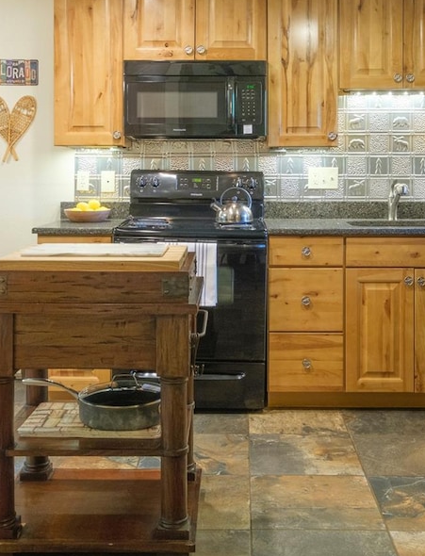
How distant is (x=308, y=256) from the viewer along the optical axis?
3642mm

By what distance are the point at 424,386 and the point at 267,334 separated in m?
0.81

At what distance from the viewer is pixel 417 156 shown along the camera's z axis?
4.20 metres

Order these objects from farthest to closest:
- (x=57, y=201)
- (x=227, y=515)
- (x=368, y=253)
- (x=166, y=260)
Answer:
(x=57, y=201) > (x=368, y=253) > (x=227, y=515) > (x=166, y=260)

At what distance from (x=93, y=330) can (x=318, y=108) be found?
2255 millimetres

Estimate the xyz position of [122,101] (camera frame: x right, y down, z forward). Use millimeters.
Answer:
(-476, -930, 3901)

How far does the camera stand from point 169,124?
12.7ft

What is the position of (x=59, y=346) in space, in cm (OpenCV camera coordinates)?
(-43, 19, 212)

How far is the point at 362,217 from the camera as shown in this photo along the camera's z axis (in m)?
4.22

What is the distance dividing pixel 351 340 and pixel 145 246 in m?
1.65

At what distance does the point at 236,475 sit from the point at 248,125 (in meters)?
1.82

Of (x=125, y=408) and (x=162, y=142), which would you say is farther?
(x=162, y=142)

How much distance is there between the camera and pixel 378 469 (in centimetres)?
295

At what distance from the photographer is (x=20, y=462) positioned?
2.98 m

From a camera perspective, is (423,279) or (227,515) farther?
(423,279)

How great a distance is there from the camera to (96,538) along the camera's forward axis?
86.8 inches

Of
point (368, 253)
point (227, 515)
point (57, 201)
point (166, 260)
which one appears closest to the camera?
point (166, 260)

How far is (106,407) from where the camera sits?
87.3 inches

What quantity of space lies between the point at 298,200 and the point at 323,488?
6.29 feet

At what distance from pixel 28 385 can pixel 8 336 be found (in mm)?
572

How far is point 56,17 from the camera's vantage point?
3.88 meters

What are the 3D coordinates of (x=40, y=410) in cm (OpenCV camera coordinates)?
(-56, 43, 244)

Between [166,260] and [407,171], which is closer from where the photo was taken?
[166,260]
